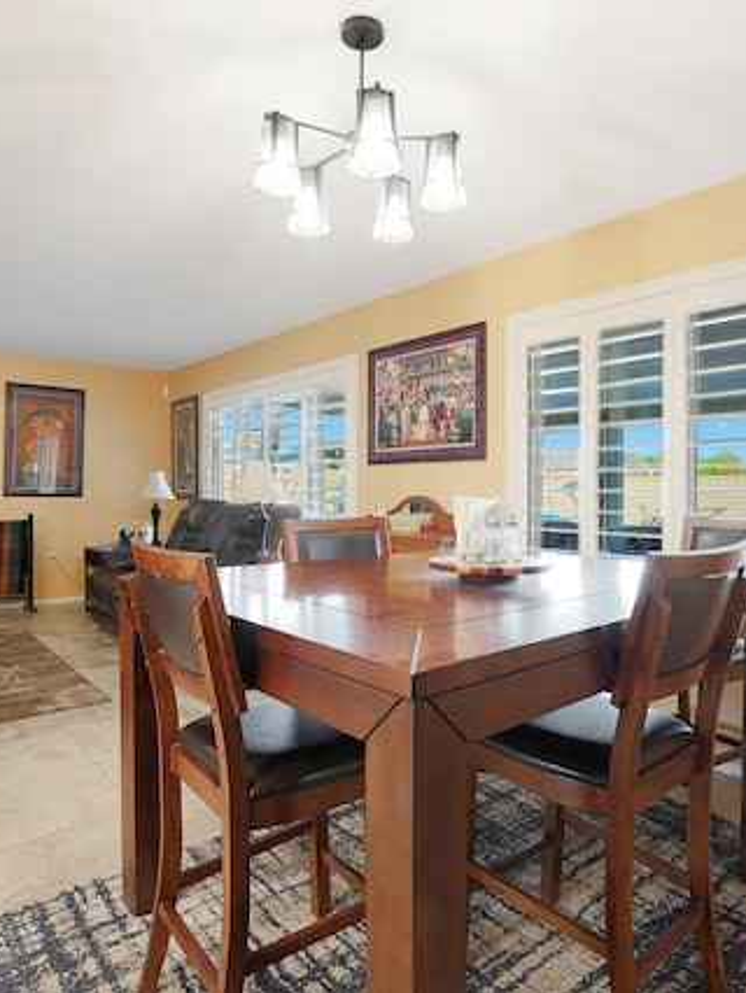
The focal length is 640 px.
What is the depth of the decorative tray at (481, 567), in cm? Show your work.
Edges: (428, 564), (546, 570)
Real size ~ 31.4 cm
Size in pixels = sqrt((546 - 428)**2 + (570 - 564)**2) = 118 px
Distance from the camera = focal length * real size / size in pixels = 640 * 31.4 / 118 = 170.3 cm
